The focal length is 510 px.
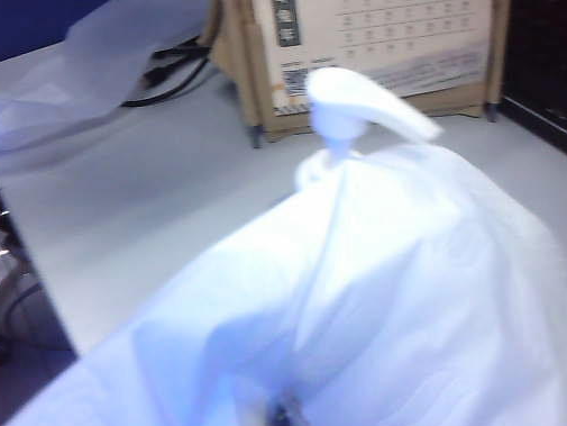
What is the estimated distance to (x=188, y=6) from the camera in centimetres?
45.0

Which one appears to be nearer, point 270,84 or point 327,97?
point 327,97

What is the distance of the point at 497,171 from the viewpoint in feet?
1.148

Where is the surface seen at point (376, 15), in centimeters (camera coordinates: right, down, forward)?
(6.3, -13.4, 34.4)

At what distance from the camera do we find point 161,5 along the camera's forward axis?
17.78 inches

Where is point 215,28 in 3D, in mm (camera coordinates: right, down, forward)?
(-50, -135, 378)

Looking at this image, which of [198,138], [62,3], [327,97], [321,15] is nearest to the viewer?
[327,97]

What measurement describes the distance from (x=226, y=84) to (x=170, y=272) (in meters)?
0.195

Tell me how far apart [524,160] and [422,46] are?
0.357 ft

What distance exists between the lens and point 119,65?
0.414 meters

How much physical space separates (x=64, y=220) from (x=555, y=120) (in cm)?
34.2

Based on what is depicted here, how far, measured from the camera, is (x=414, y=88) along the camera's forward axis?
14.54 inches

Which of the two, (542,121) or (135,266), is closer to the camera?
(135,266)

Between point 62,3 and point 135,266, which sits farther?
point 62,3

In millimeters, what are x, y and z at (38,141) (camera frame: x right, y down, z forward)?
(-182, -54, 395)

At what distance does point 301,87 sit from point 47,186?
0.622 feet

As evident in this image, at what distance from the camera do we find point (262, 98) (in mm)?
363

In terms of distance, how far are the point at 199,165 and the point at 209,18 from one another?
0.355 feet

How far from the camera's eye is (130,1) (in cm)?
45.5

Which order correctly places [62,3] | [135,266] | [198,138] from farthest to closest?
[62,3]
[198,138]
[135,266]

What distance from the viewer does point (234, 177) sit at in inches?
14.23

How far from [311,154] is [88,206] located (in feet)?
0.514

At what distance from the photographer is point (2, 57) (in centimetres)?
47.5
